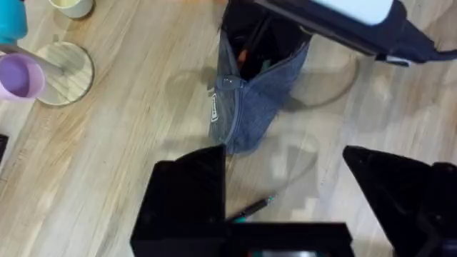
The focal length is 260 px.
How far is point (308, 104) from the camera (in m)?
0.40
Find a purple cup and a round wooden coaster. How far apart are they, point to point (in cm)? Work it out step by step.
Purple cup: pixel (23, 82), depth ~ 33.3 cm
Round wooden coaster: pixel (67, 86), depth ~ 39.7 cm
Gap in the image plane ~ 1.8 cm
Depth gap = 39.7 - 33.3 = 6.4 cm
Total distance = sqrt(gap in the image plane**2 + depth gap**2) = sqrt(1.8**2 + 6.4**2) = 6.6 cm
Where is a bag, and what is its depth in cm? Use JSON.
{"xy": [250, 97], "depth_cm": 32.0}
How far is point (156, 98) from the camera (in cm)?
40.3
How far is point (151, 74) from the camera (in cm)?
40.8
